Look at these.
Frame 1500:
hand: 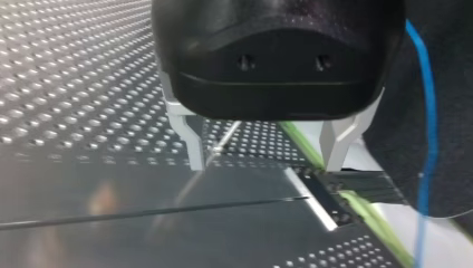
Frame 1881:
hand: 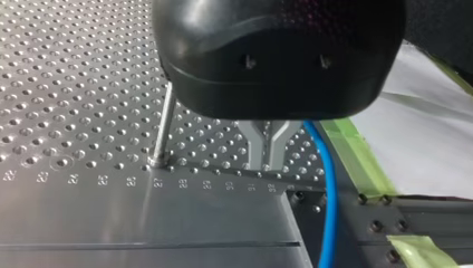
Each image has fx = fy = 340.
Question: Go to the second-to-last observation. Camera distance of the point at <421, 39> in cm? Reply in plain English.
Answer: I'd say 76.8 cm.

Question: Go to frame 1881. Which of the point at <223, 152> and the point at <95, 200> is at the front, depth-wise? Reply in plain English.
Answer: the point at <95, 200>

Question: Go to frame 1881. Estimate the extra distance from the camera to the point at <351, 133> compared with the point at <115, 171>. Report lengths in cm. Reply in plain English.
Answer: Something like 14.9 cm.

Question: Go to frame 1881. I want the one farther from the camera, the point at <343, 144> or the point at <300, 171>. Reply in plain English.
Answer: The point at <343, 144>, it's more distant.

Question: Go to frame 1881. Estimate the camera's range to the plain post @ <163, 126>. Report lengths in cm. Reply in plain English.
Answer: 25.9 cm, roughly.

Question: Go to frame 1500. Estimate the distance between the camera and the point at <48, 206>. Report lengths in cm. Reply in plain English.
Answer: Somewhere near 21.0 cm.

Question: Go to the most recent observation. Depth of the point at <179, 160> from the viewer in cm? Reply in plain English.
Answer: Close to 29.3 cm.

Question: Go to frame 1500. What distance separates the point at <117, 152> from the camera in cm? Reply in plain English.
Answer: Around 28.4 cm.

